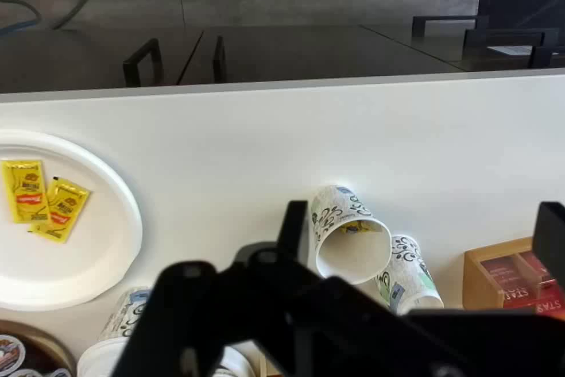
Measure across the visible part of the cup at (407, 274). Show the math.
Real size ~ 7.1 cm
Endpoints: (377, 288), (427, 267)
Apparent size = sqrt((427 - 377)**2 + (288 - 267)**2) = 54 px
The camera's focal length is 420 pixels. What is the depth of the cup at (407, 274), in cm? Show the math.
Depth = focal length * real size / apparent size = 420 * 7.1 / 54 = 55.2 cm
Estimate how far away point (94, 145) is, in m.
0.459
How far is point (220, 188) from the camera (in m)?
0.514
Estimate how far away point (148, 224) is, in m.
0.513
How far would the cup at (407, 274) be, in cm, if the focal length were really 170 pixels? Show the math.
Depth = focal length * real size / apparent size = 170 * 7.1 / 54 = 22.4 cm
